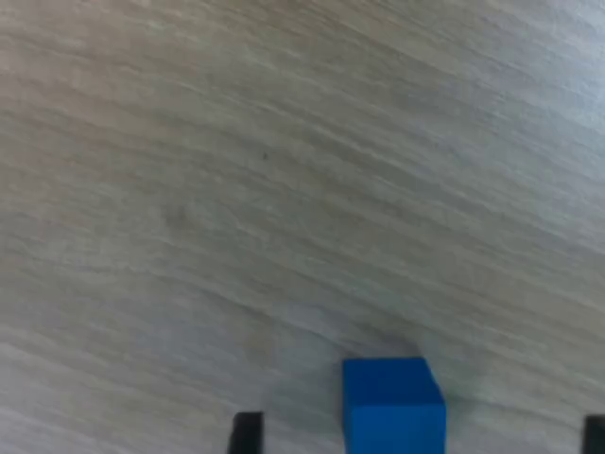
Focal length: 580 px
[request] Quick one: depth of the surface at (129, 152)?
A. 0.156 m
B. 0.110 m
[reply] A. 0.156 m
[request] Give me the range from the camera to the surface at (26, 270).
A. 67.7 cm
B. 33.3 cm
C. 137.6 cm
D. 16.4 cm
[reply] D. 16.4 cm
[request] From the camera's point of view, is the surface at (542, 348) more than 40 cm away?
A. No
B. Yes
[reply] A. No
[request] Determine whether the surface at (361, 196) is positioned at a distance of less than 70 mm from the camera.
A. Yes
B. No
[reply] B. No
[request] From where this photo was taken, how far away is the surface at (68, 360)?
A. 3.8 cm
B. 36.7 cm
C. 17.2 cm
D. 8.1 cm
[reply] C. 17.2 cm
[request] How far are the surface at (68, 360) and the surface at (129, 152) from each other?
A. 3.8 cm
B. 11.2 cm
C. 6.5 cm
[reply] C. 6.5 cm
